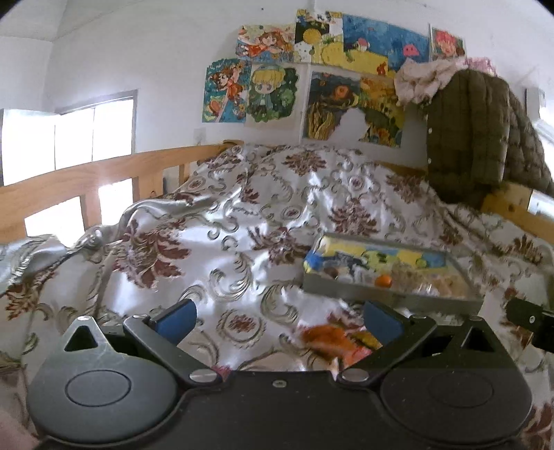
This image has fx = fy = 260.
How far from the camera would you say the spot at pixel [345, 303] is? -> About 42.3 cm.
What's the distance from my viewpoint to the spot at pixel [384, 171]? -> It's about 93.3 cm away.
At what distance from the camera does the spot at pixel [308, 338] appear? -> Somewhere near 31.4 cm.
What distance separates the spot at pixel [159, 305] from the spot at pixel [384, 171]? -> approx 91.1 cm
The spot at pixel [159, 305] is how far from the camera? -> Roughly 31.1 cm.
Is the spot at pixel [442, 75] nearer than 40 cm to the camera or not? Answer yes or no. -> no
